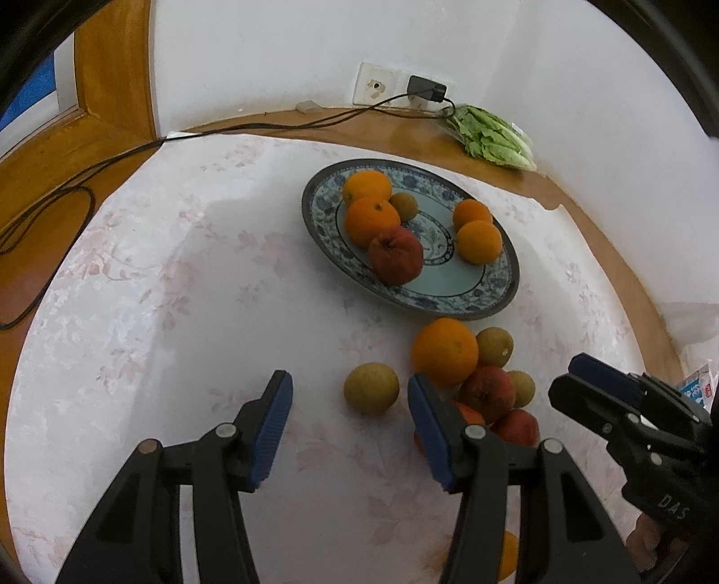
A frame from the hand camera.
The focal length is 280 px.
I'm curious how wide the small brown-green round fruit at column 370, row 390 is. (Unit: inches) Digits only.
1.0
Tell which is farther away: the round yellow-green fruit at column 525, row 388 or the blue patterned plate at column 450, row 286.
blue patterned plate
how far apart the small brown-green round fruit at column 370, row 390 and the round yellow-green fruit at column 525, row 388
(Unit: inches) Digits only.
3.7
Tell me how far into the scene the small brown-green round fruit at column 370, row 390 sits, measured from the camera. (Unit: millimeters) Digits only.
116
